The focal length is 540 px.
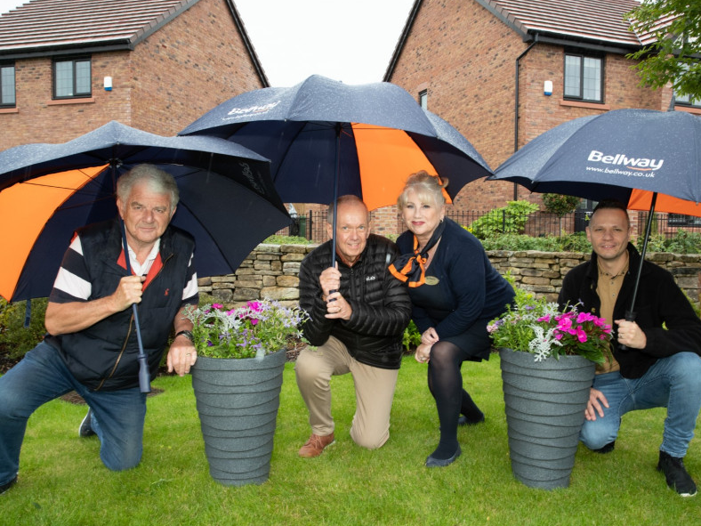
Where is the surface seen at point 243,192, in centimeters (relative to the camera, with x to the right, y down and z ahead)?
(-68, -45, 347)

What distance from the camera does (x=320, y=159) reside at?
157 inches

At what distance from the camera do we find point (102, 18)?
16719 mm

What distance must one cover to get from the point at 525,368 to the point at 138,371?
2.22 meters

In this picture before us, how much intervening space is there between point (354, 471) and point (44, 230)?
2.35 meters

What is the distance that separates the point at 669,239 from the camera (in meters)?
11.2

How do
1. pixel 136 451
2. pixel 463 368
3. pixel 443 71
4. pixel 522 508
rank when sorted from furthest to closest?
pixel 443 71, pixel 463 368, pixel 136 451, pixel 522 508

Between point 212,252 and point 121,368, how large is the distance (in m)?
0.91

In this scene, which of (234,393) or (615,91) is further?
(615,91)

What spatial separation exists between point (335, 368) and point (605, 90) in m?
13.7

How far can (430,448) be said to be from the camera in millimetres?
3733

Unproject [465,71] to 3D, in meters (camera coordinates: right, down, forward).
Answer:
(3.56, -5.89, 16.45)

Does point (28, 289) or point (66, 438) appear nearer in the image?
point (28, 289)

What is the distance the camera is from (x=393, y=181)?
398 cm

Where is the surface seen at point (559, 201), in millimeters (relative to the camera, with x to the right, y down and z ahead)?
(5009, -1463, 12639)

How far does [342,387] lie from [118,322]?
271 cm

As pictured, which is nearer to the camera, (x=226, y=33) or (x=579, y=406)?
(x=579, y=406)

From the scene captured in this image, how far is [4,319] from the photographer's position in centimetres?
708

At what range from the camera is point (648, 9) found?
5.81 meters

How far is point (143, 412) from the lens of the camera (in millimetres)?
3425

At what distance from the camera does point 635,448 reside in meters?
3.72

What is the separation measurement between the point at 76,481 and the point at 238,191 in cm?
197

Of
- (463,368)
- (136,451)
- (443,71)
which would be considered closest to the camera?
(136,451)
